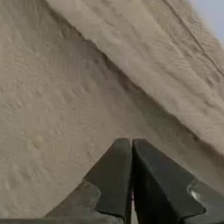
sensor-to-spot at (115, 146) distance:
10 cm
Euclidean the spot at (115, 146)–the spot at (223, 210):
4 cm
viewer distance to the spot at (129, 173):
8 cm
